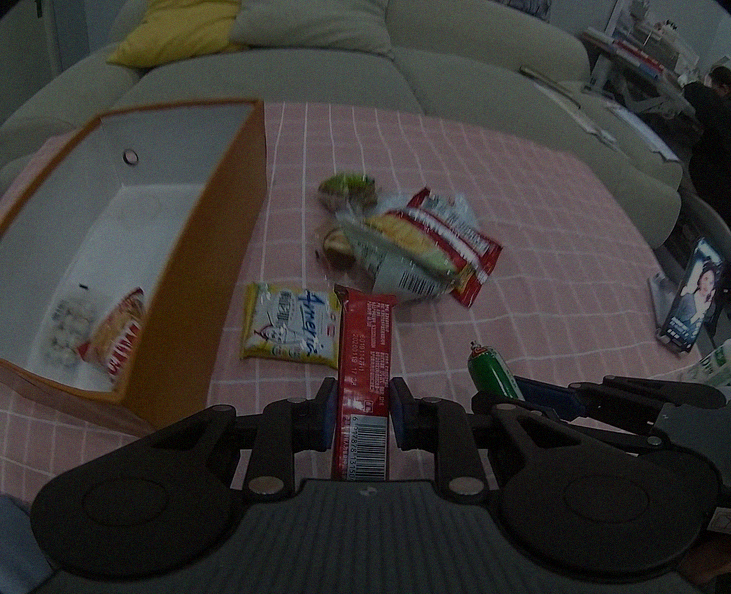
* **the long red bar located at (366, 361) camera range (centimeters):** 15.1
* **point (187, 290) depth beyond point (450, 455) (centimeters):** 11.3
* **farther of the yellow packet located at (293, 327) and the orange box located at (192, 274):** yellow packet
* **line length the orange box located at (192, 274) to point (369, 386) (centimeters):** 12.9
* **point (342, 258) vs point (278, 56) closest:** point (342, 258)
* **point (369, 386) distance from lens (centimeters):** 14.5
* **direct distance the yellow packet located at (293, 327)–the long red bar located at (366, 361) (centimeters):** 12.4
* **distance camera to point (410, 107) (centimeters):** 59.4
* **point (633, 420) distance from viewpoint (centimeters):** 14.3
